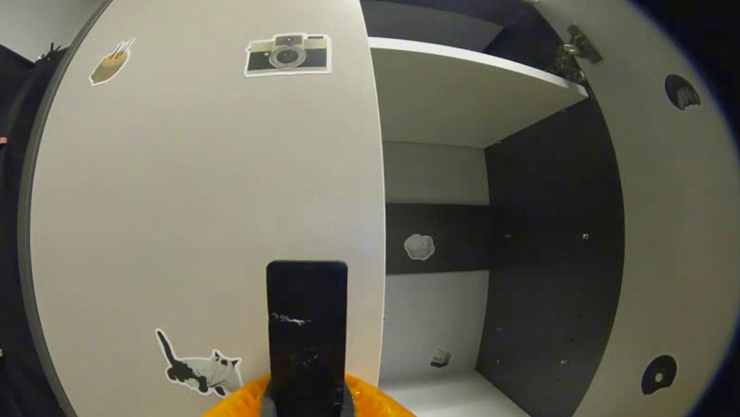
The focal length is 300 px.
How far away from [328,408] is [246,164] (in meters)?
0.14

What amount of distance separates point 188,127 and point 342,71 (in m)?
0.10

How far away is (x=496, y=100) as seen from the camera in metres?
0.31

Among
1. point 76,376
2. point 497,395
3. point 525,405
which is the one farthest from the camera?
point 497,395

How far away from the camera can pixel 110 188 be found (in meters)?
0.13

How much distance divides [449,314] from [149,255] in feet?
1.53

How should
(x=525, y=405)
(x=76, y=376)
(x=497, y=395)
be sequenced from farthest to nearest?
(x=497, y=395) > (x=525, y=405) > (x=76, y=376)

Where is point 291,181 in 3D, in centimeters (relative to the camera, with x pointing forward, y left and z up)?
(14.5, 3.9, 1.6)

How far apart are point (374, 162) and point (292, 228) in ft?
0.18

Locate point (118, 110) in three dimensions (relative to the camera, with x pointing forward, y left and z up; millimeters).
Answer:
(134, 157, 83)

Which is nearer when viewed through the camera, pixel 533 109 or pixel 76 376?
pixel 76 376

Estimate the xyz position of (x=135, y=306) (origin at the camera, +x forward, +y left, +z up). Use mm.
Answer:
(122, 133, -62)

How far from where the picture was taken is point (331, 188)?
147mm

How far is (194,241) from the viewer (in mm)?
134

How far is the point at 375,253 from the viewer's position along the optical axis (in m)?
0.15

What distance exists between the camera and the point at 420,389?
0.41 meters

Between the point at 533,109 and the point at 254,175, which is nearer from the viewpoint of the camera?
the point at 254,175

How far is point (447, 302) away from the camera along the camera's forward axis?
47.3 cm

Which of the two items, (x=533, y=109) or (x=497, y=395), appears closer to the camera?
(x=533, y=109)

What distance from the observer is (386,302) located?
0.46m

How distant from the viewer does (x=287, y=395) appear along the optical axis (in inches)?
3.70

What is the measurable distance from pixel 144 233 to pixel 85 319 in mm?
89
